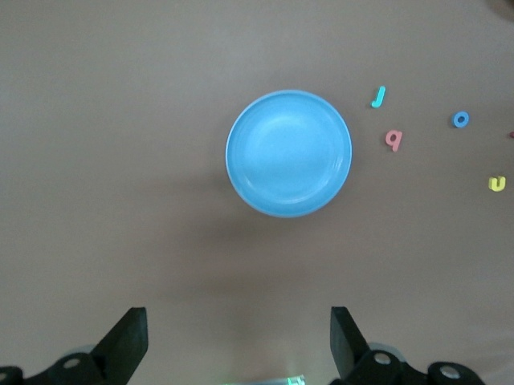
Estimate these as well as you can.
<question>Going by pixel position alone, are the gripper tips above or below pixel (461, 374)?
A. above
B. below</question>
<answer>A.</answer>
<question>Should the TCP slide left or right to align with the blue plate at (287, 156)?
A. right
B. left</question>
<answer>A.</answer>
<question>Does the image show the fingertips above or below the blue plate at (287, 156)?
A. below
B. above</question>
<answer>A.</answer>
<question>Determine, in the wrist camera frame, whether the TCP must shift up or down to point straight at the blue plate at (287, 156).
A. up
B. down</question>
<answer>A.</answer>
